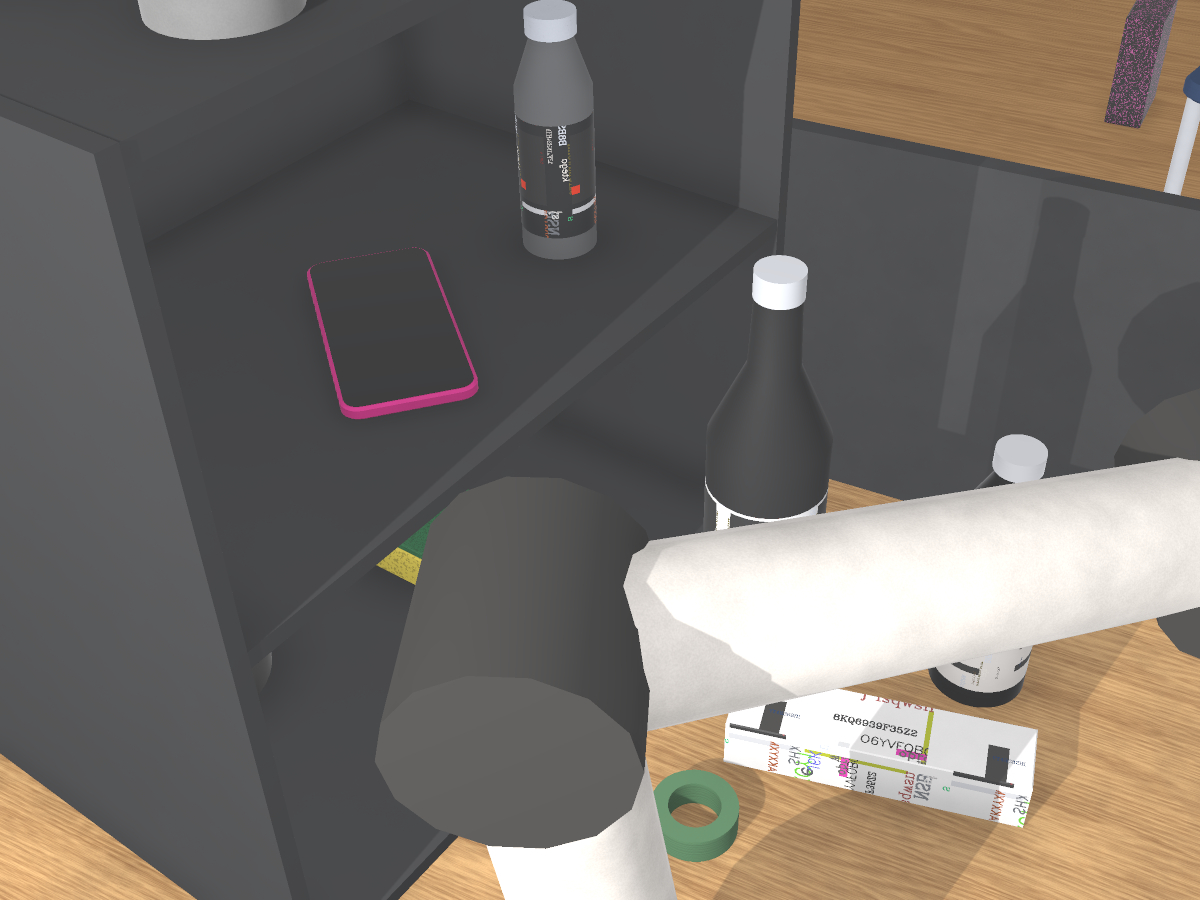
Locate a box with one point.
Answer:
[891, 752]

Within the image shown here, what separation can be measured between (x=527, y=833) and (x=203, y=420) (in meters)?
0.38

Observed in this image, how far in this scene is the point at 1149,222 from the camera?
3.990ft

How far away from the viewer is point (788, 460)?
2.762 ft

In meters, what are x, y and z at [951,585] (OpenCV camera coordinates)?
(0.130, 0.050, 0.536)

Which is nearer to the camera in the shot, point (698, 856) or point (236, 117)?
point (698, 856)

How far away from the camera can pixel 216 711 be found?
67.2 cm

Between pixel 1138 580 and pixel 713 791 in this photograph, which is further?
pixel 713 791

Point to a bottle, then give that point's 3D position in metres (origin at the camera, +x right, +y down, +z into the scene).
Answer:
(555, 135), at (-0.026, -0.183, 0.841)

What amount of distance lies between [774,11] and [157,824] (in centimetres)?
58.5

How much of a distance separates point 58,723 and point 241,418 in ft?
0.70

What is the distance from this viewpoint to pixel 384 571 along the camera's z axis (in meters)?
1.04

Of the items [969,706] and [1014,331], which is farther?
[1014,331]

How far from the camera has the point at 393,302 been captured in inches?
33.27

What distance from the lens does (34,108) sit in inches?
19.98

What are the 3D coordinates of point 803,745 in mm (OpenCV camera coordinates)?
(124, 180, 880)

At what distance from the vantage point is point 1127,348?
1293mm

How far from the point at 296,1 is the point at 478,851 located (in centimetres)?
51.4

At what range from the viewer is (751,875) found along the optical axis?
84.8 cm
